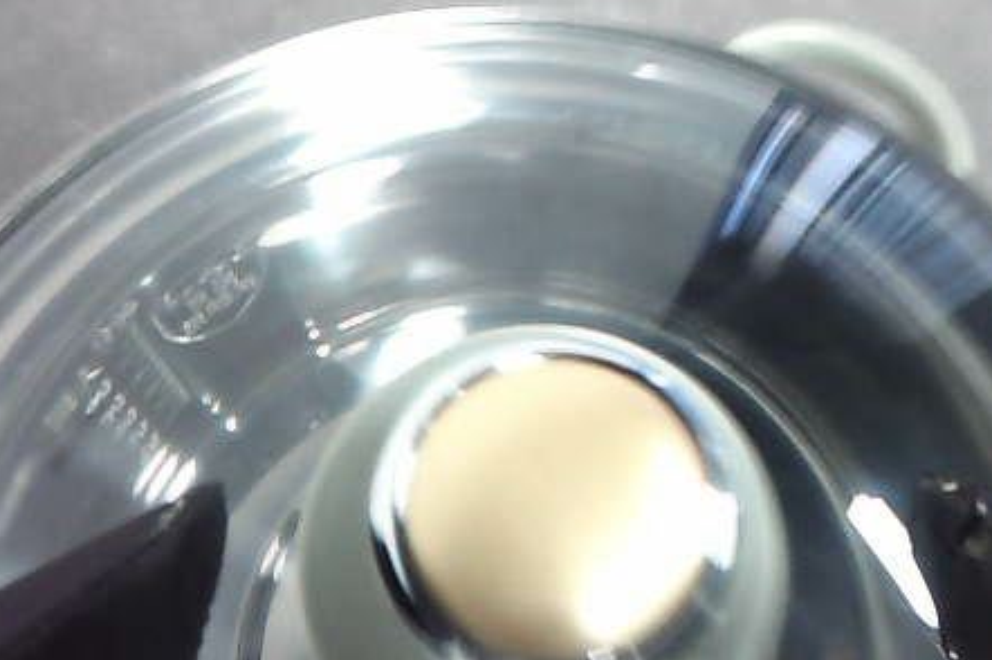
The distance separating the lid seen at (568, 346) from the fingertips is 1 in.
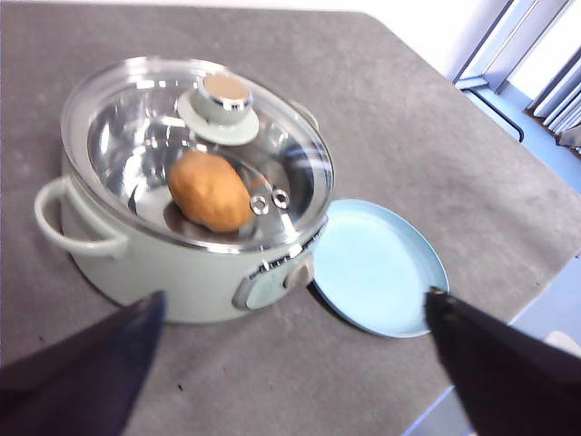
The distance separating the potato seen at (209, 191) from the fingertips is 11 in.
